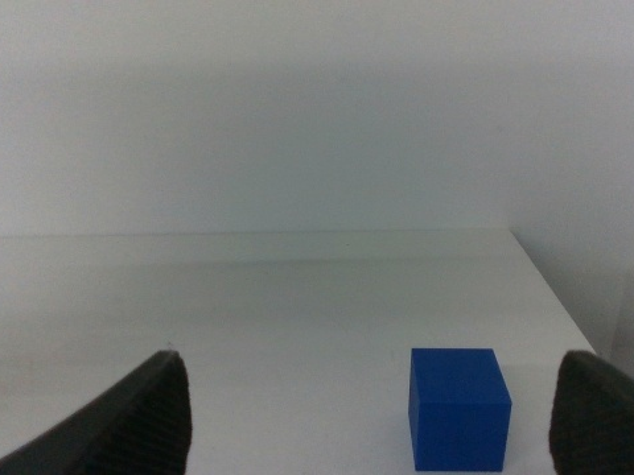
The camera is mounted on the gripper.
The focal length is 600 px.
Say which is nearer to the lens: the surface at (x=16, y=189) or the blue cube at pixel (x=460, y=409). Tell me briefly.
Closer: the blue cube at pixel (x=460, y=409)

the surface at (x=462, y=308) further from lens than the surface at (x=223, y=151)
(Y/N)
N

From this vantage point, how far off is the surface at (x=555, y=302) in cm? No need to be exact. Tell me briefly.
52 centimetres.

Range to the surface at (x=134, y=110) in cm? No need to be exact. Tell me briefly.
Close to 62 centimetres.

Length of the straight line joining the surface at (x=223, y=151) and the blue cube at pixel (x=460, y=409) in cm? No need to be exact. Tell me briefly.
41 centimetres or so.

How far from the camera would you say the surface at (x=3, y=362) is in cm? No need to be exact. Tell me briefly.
About 45 centimetres from the camera.

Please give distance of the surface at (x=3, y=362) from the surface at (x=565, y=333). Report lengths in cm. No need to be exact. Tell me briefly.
They're about 43 centimetres apart.

